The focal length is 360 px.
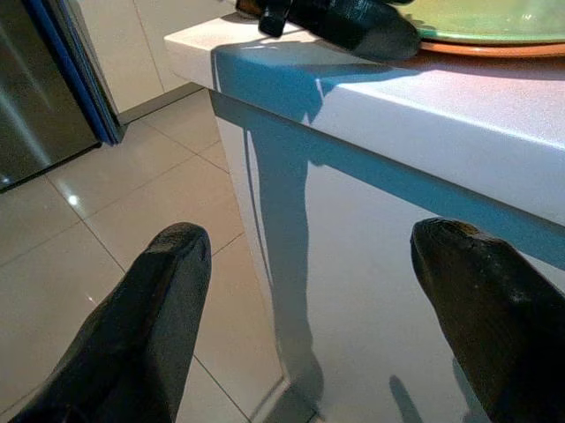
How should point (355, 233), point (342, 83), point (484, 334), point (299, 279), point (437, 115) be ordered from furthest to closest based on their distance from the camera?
point (299, 279) > point (355, 233) > point (342, 83) > point (437, 115) > point (484, 334)

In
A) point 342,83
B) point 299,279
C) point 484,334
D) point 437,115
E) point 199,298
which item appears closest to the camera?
point 484,334

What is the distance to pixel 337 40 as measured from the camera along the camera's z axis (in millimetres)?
188

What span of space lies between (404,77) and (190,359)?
184 mm

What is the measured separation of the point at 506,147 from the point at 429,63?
0.081m

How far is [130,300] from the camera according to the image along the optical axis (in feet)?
0.214

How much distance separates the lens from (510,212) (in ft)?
0.579

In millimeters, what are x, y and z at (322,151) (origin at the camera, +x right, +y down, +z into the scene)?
(34, -41, 267)

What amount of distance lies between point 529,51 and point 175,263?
0.660 feet

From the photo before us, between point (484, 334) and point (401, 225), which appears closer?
point (484, 334)

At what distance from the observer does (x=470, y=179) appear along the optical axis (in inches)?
6.88

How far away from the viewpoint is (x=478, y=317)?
0.232 ft

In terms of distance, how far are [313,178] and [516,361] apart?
241 millimetres

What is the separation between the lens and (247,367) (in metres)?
0.862

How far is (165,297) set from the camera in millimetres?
67

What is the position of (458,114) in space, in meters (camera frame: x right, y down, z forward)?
(0.085, -0.043, 0.165)

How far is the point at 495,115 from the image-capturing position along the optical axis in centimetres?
15.9

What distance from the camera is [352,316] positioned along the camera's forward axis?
382mm

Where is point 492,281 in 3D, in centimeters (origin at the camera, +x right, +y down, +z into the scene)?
(4.2, 1.5, 6.8)

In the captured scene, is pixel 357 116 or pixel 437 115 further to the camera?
pixel 357 116

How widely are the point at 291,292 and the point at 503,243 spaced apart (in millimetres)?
415

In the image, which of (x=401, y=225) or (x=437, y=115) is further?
(x=401, y=225)

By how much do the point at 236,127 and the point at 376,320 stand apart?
235 millimetres
